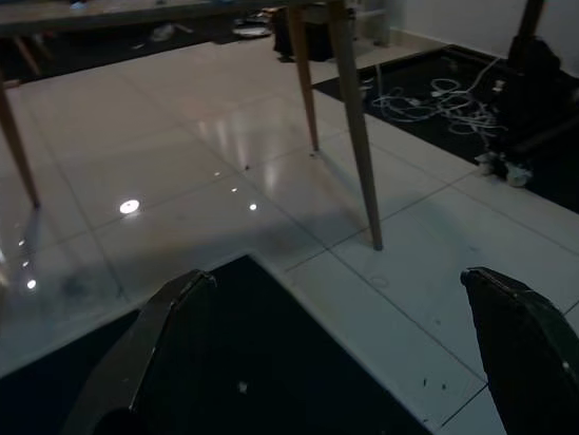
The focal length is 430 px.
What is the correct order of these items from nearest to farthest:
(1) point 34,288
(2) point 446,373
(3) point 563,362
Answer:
(3) point 563,362
(2) point 446,373
(1) point 34,288

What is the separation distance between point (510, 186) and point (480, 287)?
1518mm

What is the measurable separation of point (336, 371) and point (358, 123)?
0.586 meters

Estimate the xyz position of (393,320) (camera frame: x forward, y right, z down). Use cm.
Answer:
(103.5, 25.4, 24.9)

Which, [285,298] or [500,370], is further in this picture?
[285,298]

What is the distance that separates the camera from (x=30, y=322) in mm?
1097

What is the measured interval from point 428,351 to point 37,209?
132.2 centimetres

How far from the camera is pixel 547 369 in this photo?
7.3 cm

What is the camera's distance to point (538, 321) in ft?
0.256

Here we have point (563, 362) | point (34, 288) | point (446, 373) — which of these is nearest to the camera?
point (563, 362)

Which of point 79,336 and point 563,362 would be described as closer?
point 563,362

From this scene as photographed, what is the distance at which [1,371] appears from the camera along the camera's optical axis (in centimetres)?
98.7

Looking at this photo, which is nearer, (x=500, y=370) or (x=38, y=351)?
(x=500, y=370)

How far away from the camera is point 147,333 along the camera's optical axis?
0.077 m

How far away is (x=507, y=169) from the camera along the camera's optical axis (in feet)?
4.646

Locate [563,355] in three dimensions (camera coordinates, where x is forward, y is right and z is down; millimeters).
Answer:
(71, 47, 24)

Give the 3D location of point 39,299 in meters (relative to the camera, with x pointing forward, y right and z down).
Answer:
(1.164, -0.659, 0.216)

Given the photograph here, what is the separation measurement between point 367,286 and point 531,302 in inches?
41.87

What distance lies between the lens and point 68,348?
101.9 cm

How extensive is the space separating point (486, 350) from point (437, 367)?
3.040ft

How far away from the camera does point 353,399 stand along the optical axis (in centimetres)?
87.7

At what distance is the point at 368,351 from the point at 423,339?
13.4 centimetres

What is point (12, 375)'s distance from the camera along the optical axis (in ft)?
3.190
